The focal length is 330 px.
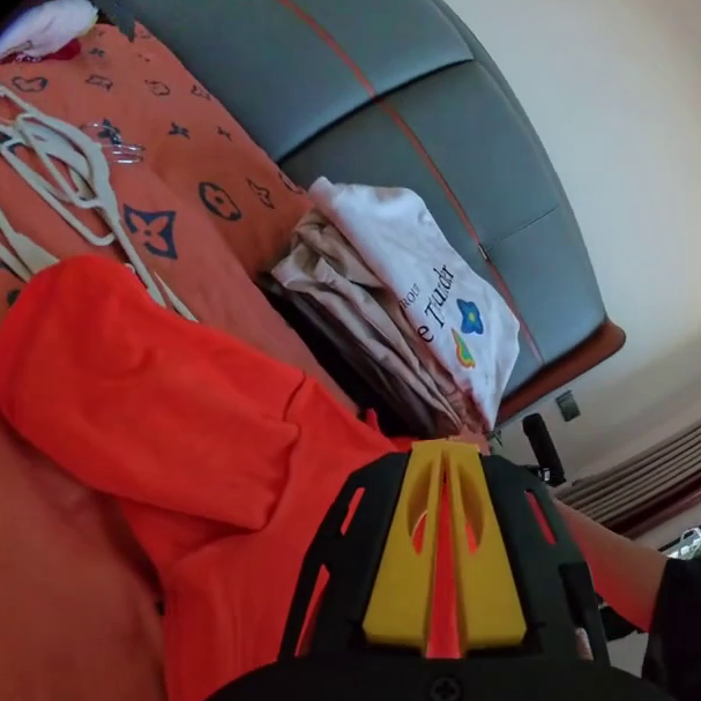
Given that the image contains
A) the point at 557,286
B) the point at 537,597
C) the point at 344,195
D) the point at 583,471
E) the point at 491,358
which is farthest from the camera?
the point at 583,471

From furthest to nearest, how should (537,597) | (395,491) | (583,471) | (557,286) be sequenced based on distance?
(583,471) > (557,286) > (395,491) > (537,597)

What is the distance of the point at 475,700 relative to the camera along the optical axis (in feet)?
0.092

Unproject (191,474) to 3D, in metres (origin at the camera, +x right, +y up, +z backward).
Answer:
(-0.077, -0.052, -0.139)

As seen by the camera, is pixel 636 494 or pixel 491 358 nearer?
pixel 491 358

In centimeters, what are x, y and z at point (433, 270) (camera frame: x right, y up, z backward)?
(9.5, 9.8, -38.4)

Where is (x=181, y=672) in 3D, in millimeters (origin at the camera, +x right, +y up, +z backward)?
(-76, -110, -76)

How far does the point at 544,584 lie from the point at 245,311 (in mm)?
274

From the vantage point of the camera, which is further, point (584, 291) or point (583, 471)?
point (583, 471)

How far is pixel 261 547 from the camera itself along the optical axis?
14.6 centimetres

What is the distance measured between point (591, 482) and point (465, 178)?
1.330m

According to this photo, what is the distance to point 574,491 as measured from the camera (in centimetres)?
112.1

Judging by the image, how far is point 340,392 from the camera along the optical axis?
1.108 ft

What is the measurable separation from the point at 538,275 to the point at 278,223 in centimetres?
62.0

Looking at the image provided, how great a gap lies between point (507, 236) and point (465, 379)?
1.677 ft

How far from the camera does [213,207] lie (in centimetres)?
33.3

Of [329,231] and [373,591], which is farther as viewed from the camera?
[329,231]

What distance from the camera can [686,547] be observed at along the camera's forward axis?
505mm

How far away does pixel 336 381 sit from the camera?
0.343m

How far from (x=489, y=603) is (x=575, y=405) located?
133.5cm

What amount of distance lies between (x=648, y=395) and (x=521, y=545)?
1501 mm

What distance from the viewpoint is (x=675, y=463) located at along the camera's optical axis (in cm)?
83.8

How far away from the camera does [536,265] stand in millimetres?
717
